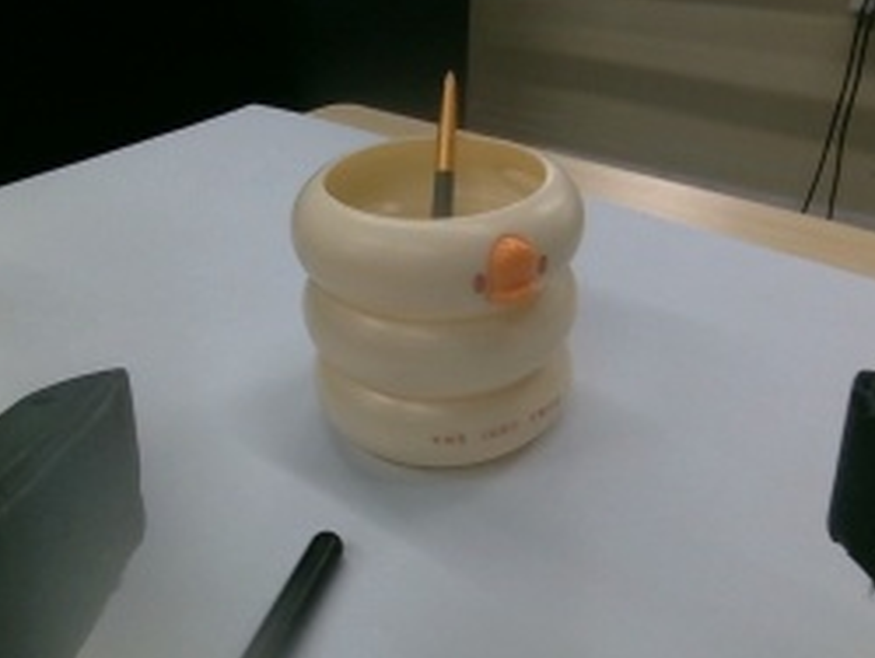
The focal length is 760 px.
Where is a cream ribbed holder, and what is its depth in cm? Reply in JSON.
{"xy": [439, 302], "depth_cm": 23.7}
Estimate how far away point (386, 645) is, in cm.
22.3
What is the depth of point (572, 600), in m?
0.233
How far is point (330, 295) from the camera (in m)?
0.263
